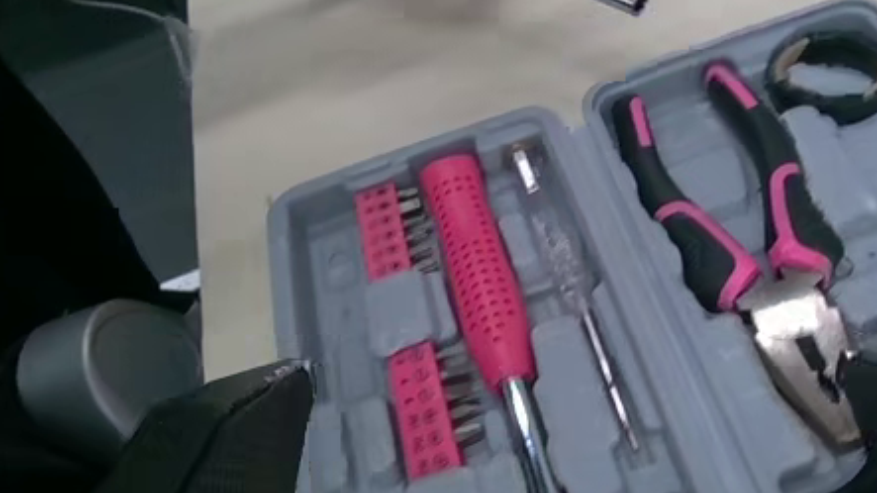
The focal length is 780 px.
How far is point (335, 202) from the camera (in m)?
0.303
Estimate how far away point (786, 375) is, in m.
0.222
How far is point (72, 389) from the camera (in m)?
0.366
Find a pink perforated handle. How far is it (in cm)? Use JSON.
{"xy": [487, 301], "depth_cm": 25.4}
